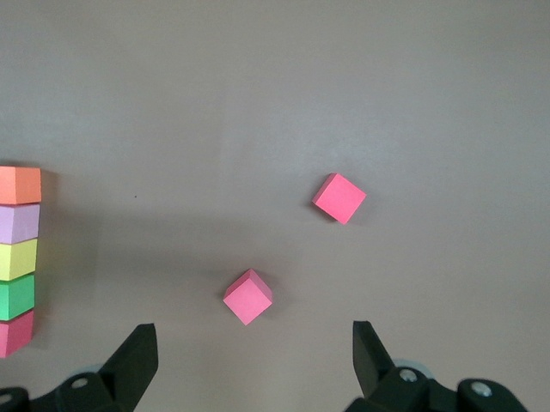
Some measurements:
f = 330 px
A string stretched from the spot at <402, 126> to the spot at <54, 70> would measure 24.2 inches.
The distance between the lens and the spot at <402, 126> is 23.0 inches.
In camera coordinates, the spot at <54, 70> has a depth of 22.5 inches.
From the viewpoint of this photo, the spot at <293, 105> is 22.8 inches away.
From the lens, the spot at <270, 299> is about 22.0 inches away.
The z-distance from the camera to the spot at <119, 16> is 22.2 inches.
